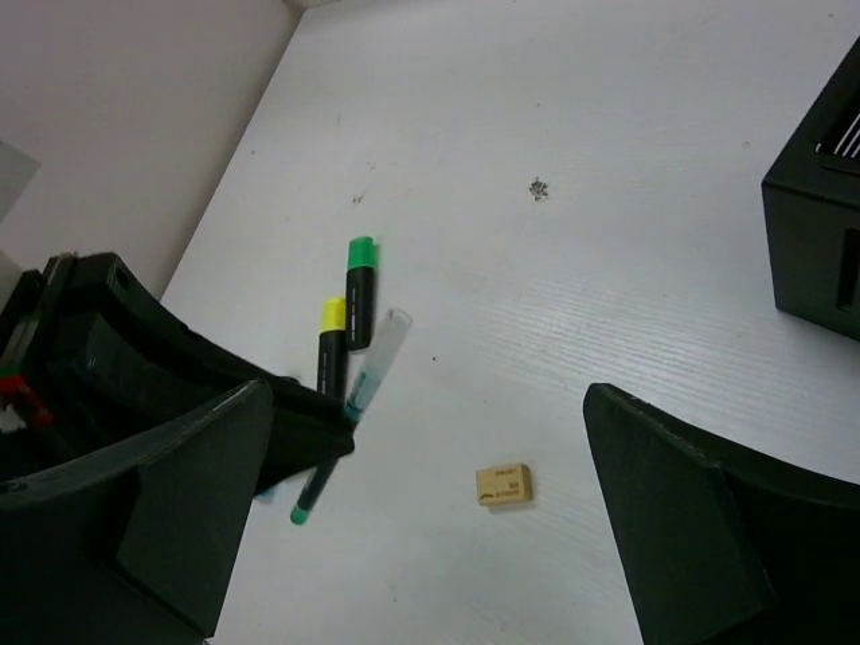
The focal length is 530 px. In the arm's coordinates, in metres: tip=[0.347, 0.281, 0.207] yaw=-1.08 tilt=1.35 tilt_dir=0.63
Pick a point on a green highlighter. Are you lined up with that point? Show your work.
Green highlighter: at (363, 251)
Where the gripper would land if lowered straight down: (620, 488)
Error right in the image: about -0.188 m
Error up in the image: about 0.217 m
Image right, in the arm's axes = (cos(yaw), sin(yaw)) = (cos(-1.08), sin(-1.08)) = (0.471, -0.882)
Image up, in the arm's axes = (-sin(yaw), cos(yaw)) = (0.882, 0.471)
Move = error right * image right + error up * image up = -0.188 * (0.471, -0.882) + 0.217 * (0.882, 0.471) = (0.103, 0.268) m
New position = tip + move = (0.347, 0.281) + (0.103, 0.268) = (0.450, 0.549) m
Length of the move = sqrt(0.103^2 + 0.268^2) = 0.287 m
Lined up (within 0.02 m)? 0.287 >= 0.02, so no
